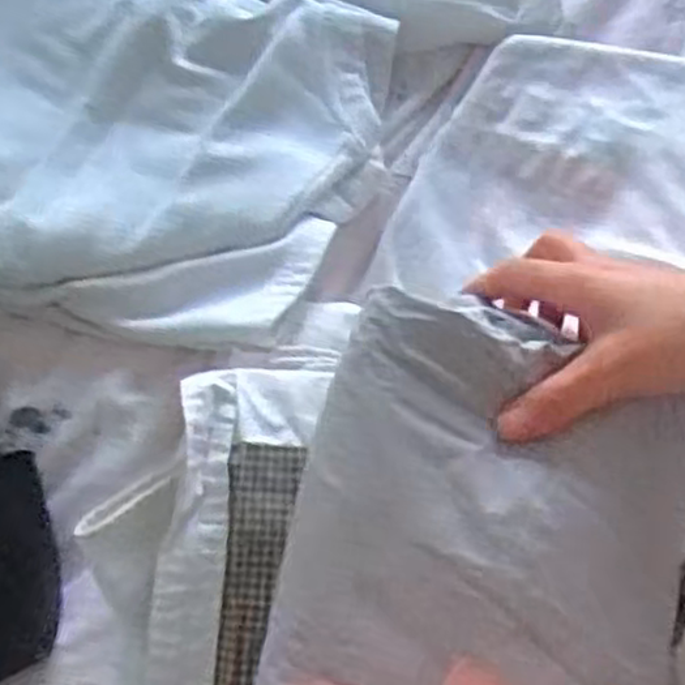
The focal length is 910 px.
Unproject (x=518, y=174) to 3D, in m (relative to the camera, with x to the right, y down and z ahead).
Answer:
(0.102, -0.098, 0.526)

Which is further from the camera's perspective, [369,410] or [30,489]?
[30,489]

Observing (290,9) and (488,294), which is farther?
(290,9)

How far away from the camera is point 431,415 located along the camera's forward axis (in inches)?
15.70

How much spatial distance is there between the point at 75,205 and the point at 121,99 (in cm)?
7.6

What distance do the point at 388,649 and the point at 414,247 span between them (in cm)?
23.7

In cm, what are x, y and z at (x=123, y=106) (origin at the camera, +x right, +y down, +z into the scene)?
(-13.1, -14.1, 53.2)

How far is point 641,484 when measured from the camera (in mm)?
390

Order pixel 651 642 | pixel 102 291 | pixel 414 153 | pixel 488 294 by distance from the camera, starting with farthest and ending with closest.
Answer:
pixel 414 153
pixel 102 291
pixel 488 294
pixel 651 642

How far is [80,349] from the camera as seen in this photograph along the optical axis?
509 mm

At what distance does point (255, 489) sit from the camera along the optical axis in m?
0.420

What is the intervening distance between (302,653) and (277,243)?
0.683 feet

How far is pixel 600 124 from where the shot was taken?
52.0 centimetres

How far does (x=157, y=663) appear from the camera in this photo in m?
0.411

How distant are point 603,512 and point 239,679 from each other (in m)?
0.175

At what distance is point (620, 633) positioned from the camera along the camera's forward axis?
377 mm

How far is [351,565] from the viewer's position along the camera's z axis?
388 mm

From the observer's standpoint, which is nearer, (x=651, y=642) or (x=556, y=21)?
(x=651, y=642)

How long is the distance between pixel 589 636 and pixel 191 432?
0.188 metres

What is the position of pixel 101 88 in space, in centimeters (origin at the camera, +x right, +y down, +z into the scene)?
(-14.5, -15.2, 53.4)

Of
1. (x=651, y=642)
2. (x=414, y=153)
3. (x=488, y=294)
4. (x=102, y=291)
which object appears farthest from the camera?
(x=414, y=153)

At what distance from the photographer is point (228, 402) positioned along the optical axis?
16.94 inches
